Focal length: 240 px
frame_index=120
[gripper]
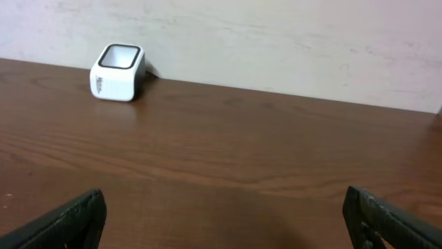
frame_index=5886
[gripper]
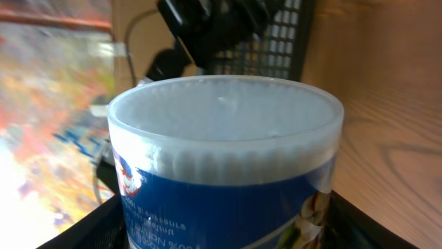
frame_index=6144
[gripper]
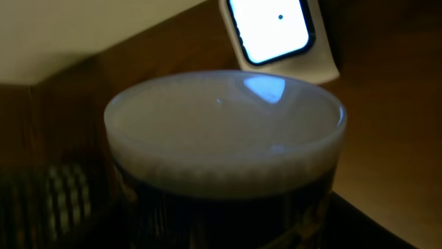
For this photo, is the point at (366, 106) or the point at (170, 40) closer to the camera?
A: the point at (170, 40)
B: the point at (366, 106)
B
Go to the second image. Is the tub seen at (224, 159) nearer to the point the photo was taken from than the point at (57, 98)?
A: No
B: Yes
B
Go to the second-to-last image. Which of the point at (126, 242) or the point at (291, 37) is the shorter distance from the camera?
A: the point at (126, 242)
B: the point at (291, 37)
A
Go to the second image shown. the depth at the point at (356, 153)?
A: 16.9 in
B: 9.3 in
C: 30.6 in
A
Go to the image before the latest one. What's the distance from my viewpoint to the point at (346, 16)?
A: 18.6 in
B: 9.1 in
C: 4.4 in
A
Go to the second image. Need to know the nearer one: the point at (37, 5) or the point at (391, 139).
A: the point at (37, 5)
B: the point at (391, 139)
B
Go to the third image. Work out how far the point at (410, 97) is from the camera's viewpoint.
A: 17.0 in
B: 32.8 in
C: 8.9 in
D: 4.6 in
C
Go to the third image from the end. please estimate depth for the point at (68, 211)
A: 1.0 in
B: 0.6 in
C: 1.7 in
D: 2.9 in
D
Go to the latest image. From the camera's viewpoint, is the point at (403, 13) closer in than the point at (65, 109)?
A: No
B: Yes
B
